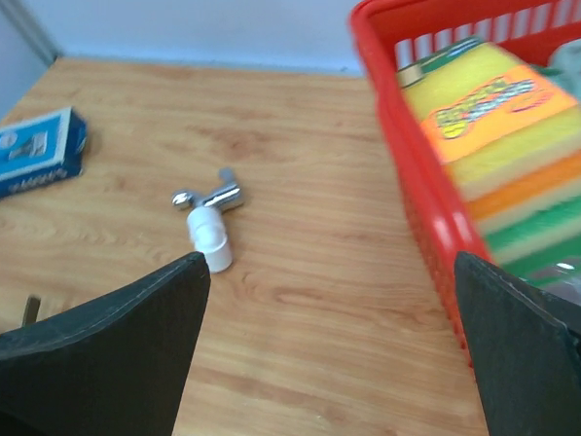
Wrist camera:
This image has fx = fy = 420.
Given point [305, 121] and point [168, 18], return the one closer to the camera.
point [305, 121]
I'd like the distance from the camera to the chrome faucet @ [210, 199]. Report lengths in m.
~0.493 metres
Checking: how far is point [132, 156] from my camera right now (m)?
~0.603 metres
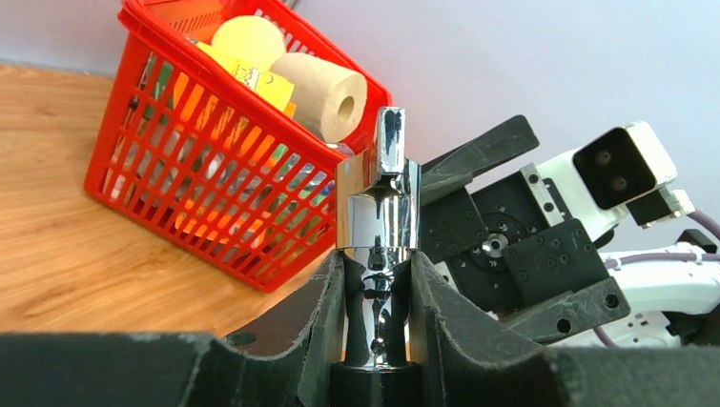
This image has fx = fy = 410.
Given point [256, 286] and point [291, 199], return the one closer to the camera.
point [291, 199]
I'd like the distance from the camera to point [465, 252]. Report lengths in m.
~0.257 metres
Checking: how far is point [108, 227] from my camera right now (m)?
~0.477 metres
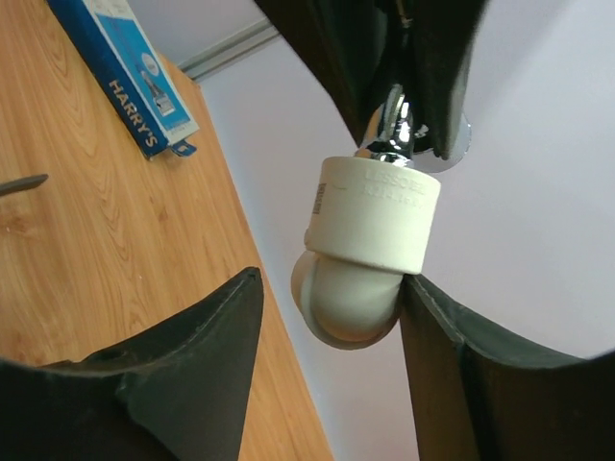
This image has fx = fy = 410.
Given the white elbow fitting @ [369, 230] and point [580, 73], return the one closer to the camera.
the white elbow fitting @ [369, 230]
I'd like the distance from the camera to point [343, 109]. Report lengths in m.
~0.130 metres
Checking: how far is point [418, 422] from my camera right now (m)?
~0.113 metres
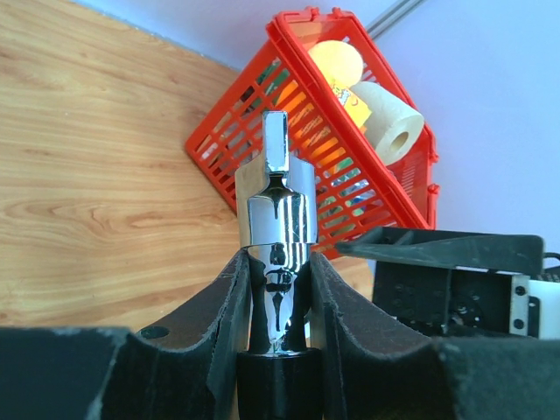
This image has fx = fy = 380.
Given the shiny chrome metal faucet @ [278, 210] and point [72, 91], return the one closer to the camera.
the shiny chrome metal faucet @ [278, 210]
I'd like the distance from the camera to point [451, 243]. Report lengths in m.
~0.214 metres
Checking: how far is point [462, 150] from my camera right now (m)?
~0.790 metres
